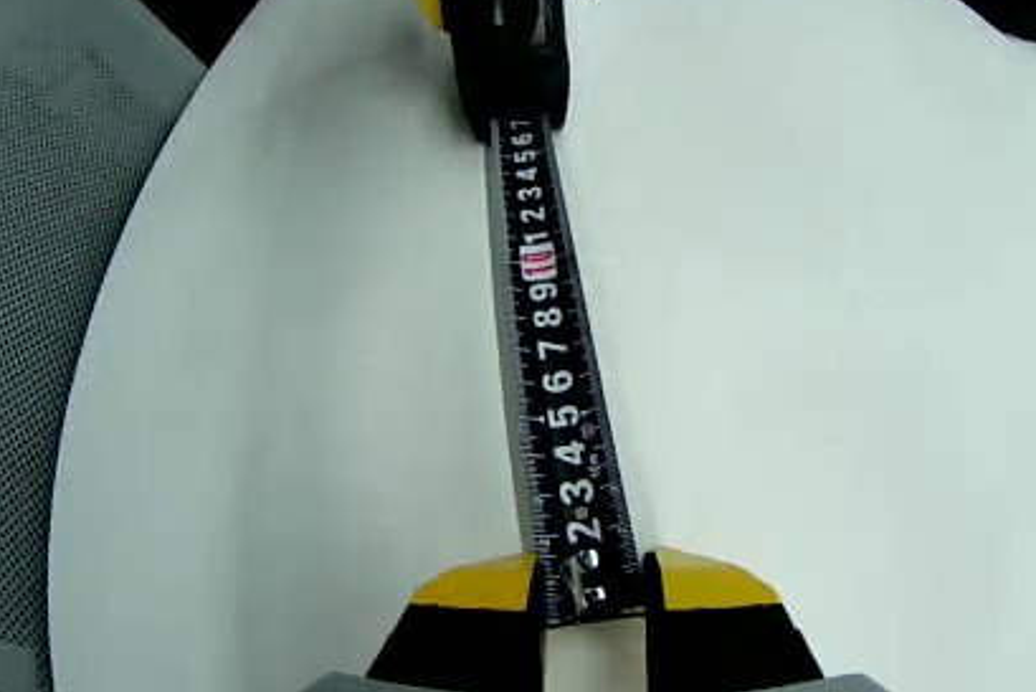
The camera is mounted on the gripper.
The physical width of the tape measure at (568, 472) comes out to 2.5 cm.
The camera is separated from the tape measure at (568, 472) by 12.7 cm.
